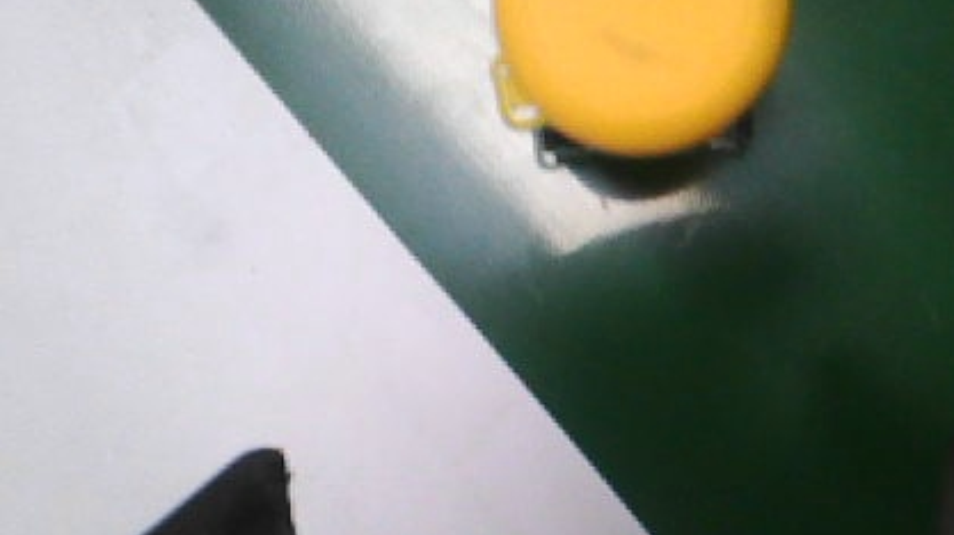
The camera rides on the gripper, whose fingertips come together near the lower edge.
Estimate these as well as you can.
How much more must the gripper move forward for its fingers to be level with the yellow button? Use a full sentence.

Along the tool axis, the yellow button sits beyond the tool tip by 4 centimetres.

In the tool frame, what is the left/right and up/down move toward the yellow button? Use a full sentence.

To point right at the yellow button, I need to shift 0 centimetres right and 5 centimetres up.

